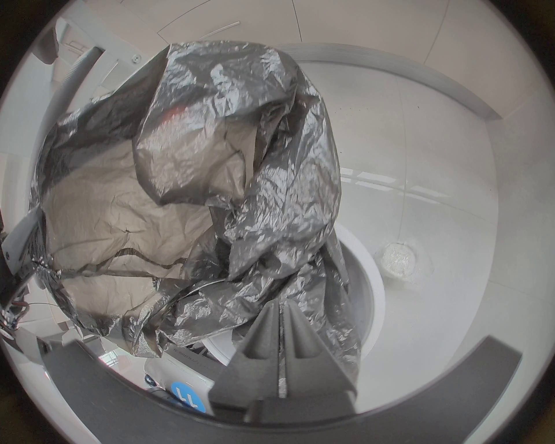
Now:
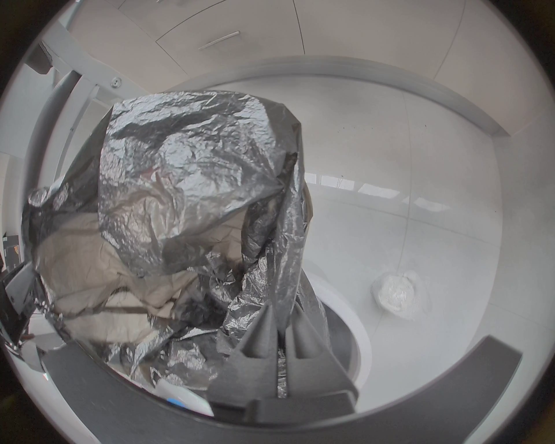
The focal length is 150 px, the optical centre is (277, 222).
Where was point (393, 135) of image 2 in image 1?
[388, 116]
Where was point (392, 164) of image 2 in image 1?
[388, 143]
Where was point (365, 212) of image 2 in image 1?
[364, 186]
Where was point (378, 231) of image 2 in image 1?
[377, 203]
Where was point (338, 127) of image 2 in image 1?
[336, 110]
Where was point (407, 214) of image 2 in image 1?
[404, 188]
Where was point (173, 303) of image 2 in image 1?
[182, 264]
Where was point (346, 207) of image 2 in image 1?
[345, 181]
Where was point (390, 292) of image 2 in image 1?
[392, 258]
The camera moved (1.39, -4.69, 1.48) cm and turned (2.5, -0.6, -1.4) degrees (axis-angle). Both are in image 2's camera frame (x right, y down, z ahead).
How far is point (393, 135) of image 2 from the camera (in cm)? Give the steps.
Same point in image 1: (388, 116)
Lens distortion: too large to triangulate
Estimated depth ≈ 31.5 cm
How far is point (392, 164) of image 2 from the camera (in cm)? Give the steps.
Same point in image 1: (388, 143)
Lens distortion: too large to triangulate
Estimated depth ≈ 31.4 cm
